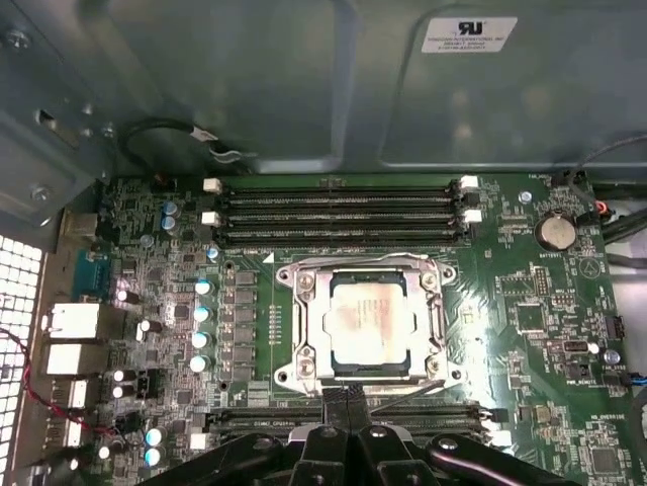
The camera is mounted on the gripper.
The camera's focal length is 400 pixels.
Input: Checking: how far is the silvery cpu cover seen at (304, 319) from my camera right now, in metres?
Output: 0.220 m.
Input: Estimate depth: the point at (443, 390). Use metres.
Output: 0.215 m.
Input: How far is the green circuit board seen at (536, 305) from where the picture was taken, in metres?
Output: 0.227 m.
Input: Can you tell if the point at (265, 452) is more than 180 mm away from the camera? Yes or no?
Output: No.
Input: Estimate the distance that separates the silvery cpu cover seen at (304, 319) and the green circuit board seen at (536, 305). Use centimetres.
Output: 13.2 cm.
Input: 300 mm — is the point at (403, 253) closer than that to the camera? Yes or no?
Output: Yes.
